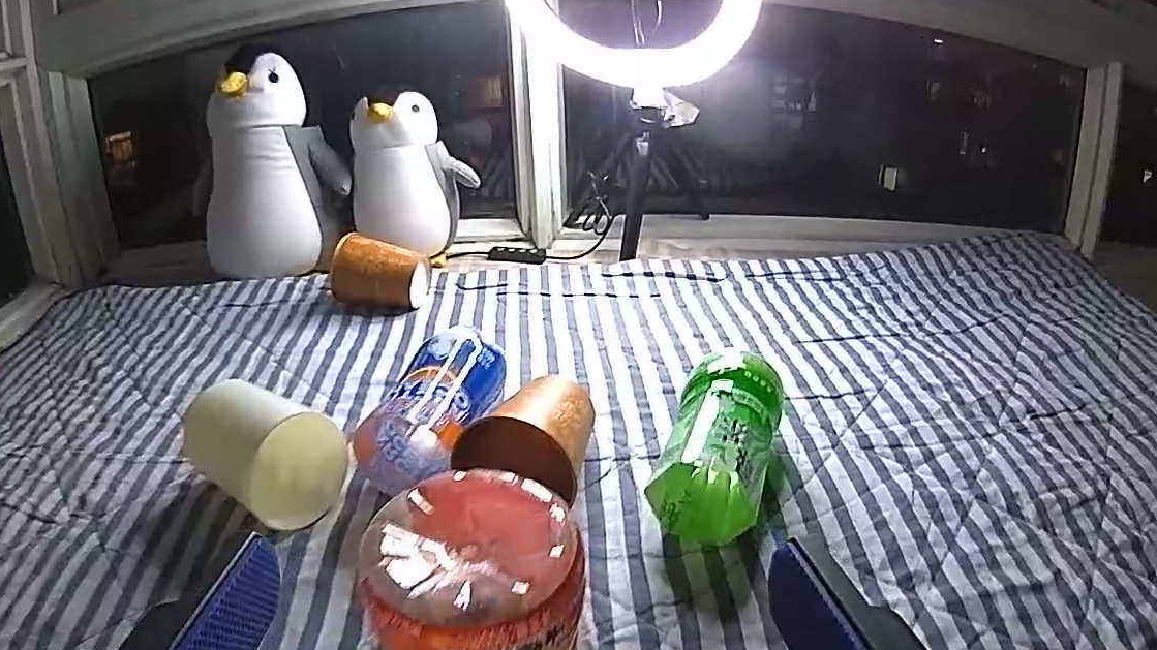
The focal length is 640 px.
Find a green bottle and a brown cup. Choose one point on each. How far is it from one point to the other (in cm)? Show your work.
Green bottle: at (704, 493), depth ≈ 31.7 cm
Brown cup: at (538, 433), depth ≈ 33.2 cm
Difference across the image ≈ 9.1 cm
Depth difference = 33.2 - 31.7 = 1.5 cm
Distance = √(difference across the image² + depth difference²) = √(9.1² + 1.5²) = 9.2 cm
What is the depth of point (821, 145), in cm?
75.9
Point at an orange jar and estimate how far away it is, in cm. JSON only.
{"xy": [468, 563], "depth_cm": 21.6}
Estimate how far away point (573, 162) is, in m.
0.77
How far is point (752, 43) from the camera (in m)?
0.70
